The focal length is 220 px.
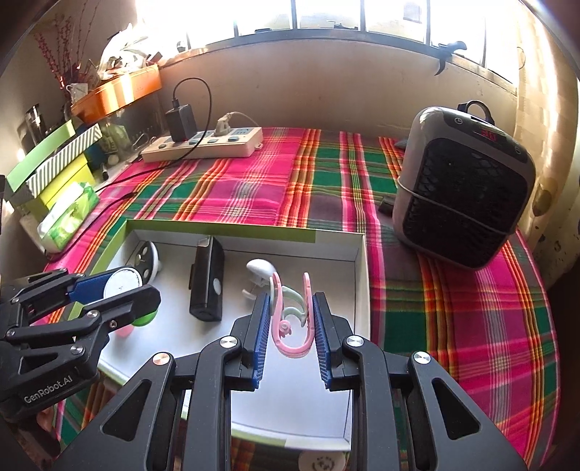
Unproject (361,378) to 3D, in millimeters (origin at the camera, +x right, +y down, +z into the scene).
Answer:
(23, 43, 59)

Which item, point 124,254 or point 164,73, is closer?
point 124,254

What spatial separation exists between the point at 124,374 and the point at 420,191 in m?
0.282

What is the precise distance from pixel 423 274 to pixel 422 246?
0.026 metres

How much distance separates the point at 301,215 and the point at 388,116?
34.7 centimetres

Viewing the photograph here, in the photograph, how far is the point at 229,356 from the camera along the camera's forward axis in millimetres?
72

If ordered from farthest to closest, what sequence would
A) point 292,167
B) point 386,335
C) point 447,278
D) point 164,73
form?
point 164,73
point 292,167
point 447,278
point 386,335

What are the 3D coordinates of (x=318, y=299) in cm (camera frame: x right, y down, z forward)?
(1.5, 2.8, 10.9)

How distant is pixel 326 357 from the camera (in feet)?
0.235

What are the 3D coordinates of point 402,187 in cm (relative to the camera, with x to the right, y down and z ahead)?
(9.4, -4.5, 16.2)

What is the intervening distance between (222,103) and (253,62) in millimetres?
130

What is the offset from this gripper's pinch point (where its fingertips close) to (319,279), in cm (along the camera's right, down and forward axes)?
(2.4, -0.7, 4.8)

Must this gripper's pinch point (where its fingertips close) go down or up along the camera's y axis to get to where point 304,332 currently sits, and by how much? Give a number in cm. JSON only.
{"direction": "down", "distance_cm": 2.7}

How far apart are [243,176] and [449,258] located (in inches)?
10.44

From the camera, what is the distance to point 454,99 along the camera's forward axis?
0.294 meters

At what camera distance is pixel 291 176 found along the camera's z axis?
0.285 metres

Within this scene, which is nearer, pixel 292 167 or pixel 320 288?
pixel 320 288

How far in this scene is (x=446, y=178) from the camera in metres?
0.127

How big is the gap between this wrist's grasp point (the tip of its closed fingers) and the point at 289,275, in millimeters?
54

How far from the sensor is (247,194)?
0.257m

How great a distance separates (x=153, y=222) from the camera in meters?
0.191

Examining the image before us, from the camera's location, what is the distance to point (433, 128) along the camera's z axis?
115 mm

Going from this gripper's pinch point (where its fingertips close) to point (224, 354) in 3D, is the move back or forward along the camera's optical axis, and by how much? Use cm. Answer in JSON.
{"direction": "back", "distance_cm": 5.8}

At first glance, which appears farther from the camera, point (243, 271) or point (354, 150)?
point (354, 150)

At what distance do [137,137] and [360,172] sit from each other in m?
0.538

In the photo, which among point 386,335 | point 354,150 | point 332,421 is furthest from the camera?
point 354,150

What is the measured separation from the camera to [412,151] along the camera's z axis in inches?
5.55
